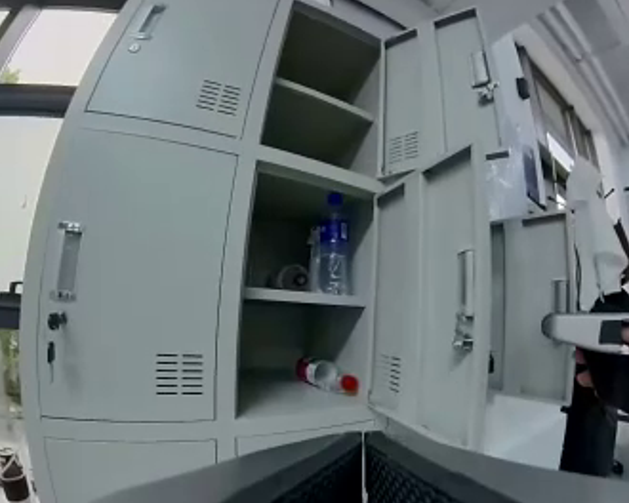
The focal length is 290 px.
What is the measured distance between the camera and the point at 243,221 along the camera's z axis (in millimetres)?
464

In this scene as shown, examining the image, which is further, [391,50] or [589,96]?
[589,96]

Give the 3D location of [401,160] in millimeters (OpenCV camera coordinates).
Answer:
(175, -192, 575)

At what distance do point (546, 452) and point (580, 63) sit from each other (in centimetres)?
554.6

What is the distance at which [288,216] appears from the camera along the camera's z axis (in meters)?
0.76

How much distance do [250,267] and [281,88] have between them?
0.45 meters

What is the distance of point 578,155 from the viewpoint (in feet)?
11.61

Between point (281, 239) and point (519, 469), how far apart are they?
789 mm

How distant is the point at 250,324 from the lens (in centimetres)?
77.6

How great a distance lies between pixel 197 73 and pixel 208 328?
438 mm

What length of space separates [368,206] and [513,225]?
352mm

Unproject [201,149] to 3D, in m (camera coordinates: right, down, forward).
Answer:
(-0.185, -0.167, 0.458)

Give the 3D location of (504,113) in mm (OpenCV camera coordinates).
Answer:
(334, -266, 441)

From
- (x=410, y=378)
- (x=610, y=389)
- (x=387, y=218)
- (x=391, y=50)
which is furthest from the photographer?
(x=391, y=50)

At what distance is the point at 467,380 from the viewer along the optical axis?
0.995ft

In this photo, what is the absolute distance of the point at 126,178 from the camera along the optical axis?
407 mm

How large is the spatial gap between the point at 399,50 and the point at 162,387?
34.39 inches

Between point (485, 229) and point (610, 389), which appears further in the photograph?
point (485, 229)

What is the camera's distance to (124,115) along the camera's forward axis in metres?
0.42

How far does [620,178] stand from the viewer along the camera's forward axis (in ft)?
12.21

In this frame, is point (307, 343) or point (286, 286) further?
point (307, 343)

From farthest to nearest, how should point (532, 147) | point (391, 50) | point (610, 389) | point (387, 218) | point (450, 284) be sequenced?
point (532, 147), point (391, 50), point (387, 218), point (450, 284), point (610, 389)

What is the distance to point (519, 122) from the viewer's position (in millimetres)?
1850
